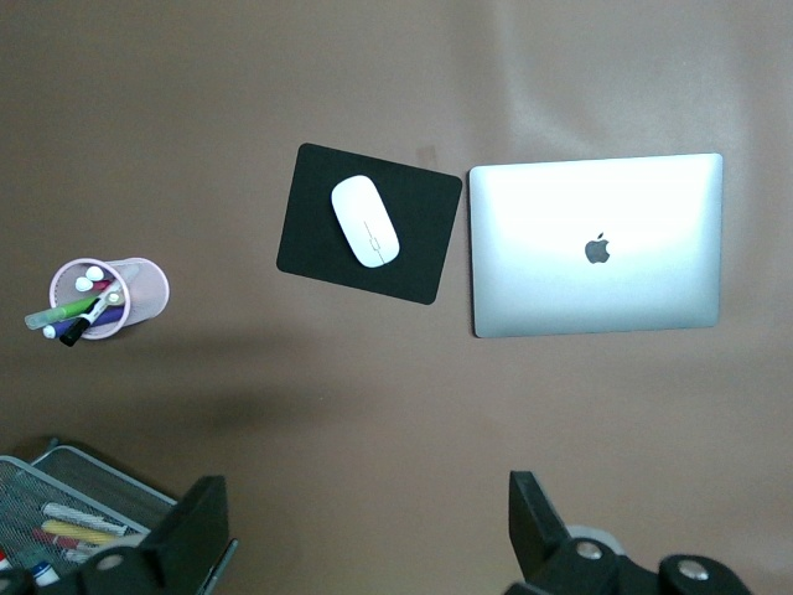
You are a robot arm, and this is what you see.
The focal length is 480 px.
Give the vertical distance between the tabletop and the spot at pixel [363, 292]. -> 0.0 centimetres
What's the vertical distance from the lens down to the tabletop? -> 60.7 centimetres
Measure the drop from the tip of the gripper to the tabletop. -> 45.3 centimetres
